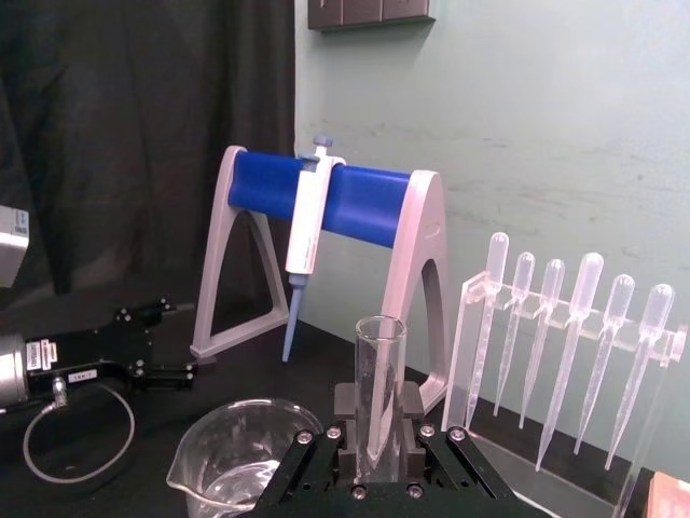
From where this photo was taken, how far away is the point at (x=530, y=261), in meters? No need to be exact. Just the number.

0.34

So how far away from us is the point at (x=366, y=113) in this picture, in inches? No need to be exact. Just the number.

34

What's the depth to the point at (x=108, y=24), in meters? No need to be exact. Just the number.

0.69

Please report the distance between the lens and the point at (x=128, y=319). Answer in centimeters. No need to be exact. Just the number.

41

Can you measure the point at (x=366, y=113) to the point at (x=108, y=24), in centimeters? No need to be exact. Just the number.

47

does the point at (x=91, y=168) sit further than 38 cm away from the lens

yes

